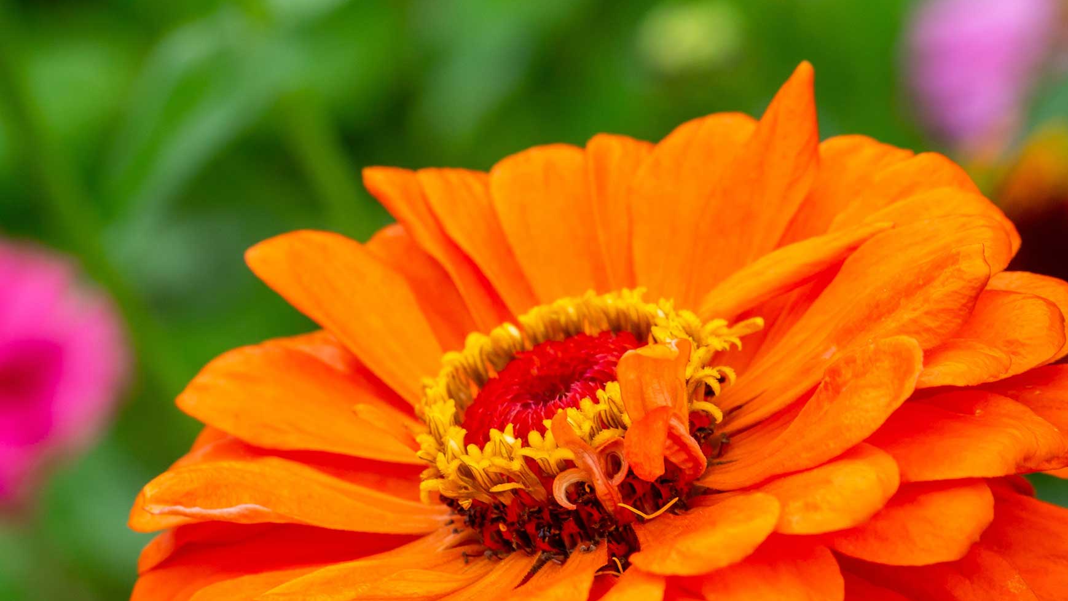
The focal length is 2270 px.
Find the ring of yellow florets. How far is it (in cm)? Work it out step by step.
Location: (589, 420)
Edges: (426, 463), (757, 319)
Size in pixels = sqrt((757 - 426)^2 + (463 - 319)^2) = 361 px
Real size ≈ 2.7 cm
Depth = focal length * real size / size in pixels = 2270 * 2.7 / 361 = 17.0 cm
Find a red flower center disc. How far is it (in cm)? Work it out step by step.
Location: (545, 383)
Edges: (464, 428), (633, 334)
Size in pixels = sqrt((633 - 464)^2 + (428 - 334)^2) = 193 px
Real size ≈ 1.4 cm
Depth = focal length * real size / size in pixels = 2270 * 1.4 / 193 = 16.5 cm
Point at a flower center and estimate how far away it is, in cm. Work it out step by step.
Location: (575, 420)
Edges: (422, 490), (759, 327)
Size in pixels = sqrt((759 - 422)^2 + (490 - 327)^2) = 374 px
Real size ≈ 2.8 cm
Depth = focal length * real size / size in pixels = 2270 * 2.8 / 374 = 17.0 cm
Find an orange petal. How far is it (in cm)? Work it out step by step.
Location: (279, 498)
Edges: (141, 490), (443, 508)
Size in pixels = sqrt((443 - 141)^2 + (508 - 490)^2) = 303 px
Real size ≈ 2.1 cm
Depth = focal length * real size / size in pixels = 2270 * 2.1 / 303 = 15.7 cm
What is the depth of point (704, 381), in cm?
16.9
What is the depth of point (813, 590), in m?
0.139
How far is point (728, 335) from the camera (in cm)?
16.8
